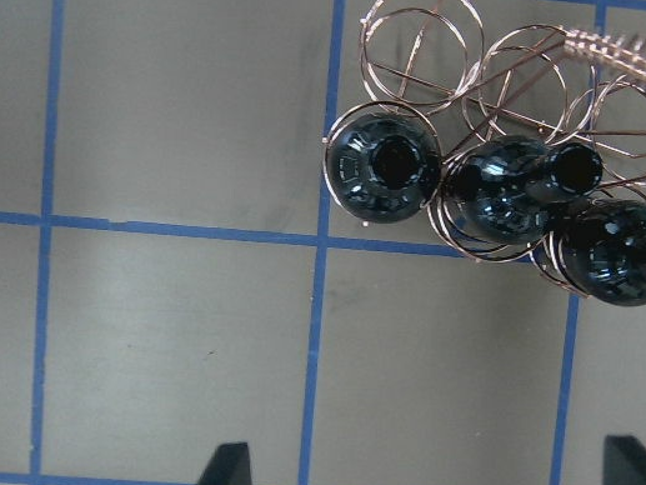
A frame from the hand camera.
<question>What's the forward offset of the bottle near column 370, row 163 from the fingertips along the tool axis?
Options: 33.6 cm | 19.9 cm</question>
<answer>19.9 cm</answer>
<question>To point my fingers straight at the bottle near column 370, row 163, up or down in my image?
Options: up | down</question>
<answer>up</answer>
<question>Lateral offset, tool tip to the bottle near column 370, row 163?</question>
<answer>Left: 1.8 cm</answer>
